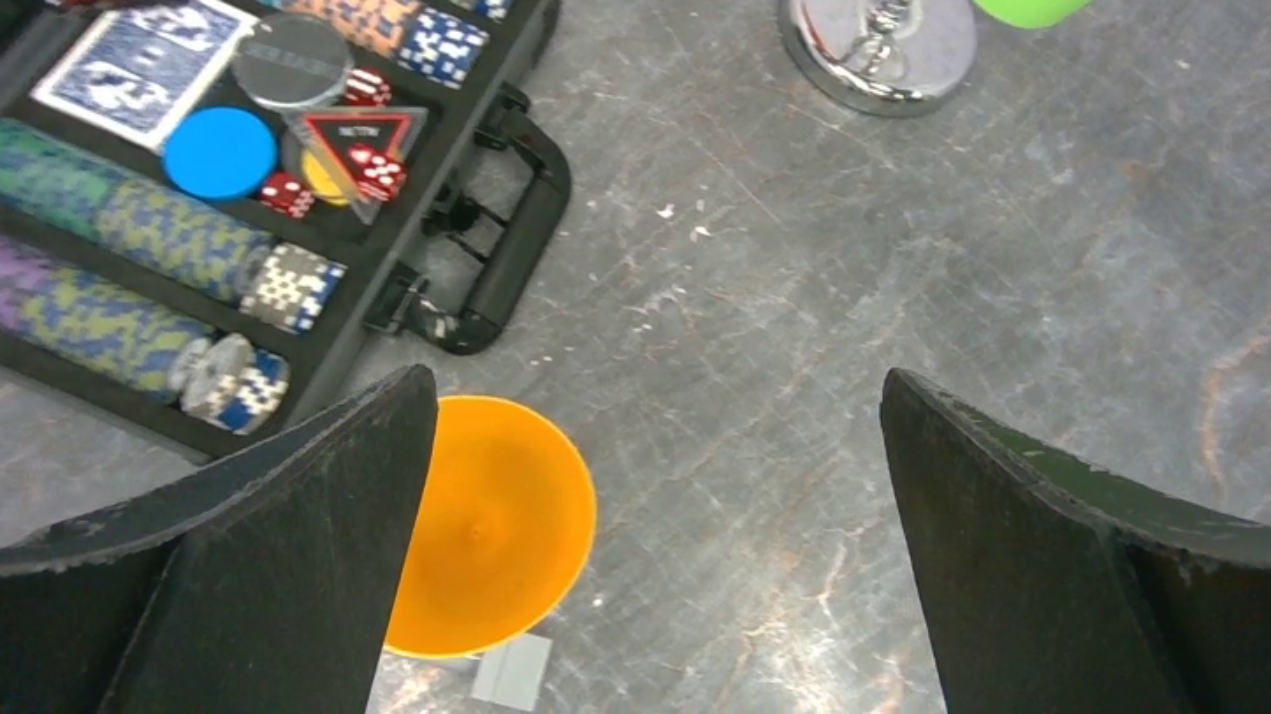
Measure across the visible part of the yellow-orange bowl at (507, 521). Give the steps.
Actual span ≈ 7.5 cm
Edges: (475, 651), (530, 411)
Span in the image = √((530 - 475)² + (651 - 411)²) = 246 px
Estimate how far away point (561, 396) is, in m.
0.423
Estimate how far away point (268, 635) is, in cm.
8.5
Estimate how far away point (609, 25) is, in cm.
51.1
